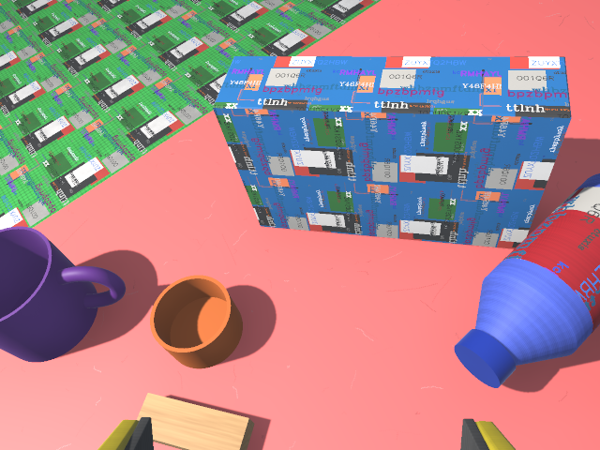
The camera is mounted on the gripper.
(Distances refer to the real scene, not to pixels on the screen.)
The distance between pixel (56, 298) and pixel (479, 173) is 27.0 cm.
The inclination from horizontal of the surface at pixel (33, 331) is 89 degrees.
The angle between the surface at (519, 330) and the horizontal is 35 degrees.
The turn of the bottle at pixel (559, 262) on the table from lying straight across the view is 40 degrees.
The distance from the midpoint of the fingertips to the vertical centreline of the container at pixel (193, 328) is 14.8 cm.
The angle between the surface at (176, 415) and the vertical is 90 degrees.
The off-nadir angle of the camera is 35 degrees.
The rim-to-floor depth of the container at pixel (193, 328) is 2.7 cm.
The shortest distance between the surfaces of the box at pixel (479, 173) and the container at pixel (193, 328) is 6.2 cm.
